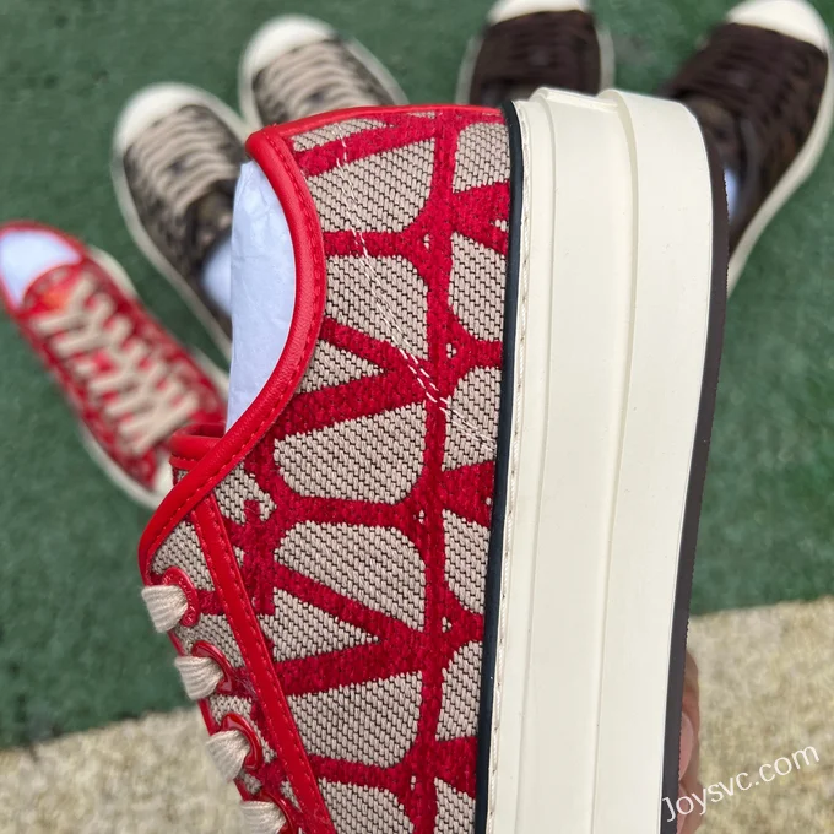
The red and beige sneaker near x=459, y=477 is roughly 119 mm across.
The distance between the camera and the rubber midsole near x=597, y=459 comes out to 264 mm.
